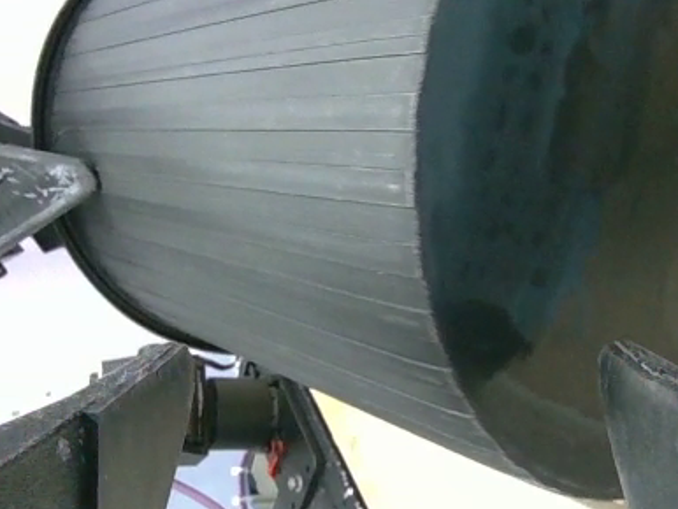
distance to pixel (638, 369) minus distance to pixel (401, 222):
-30 mm
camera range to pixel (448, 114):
144 mm
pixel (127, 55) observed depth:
258 mm
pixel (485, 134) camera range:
147 mm
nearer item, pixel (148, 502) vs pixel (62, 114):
Pixel (148, 502)
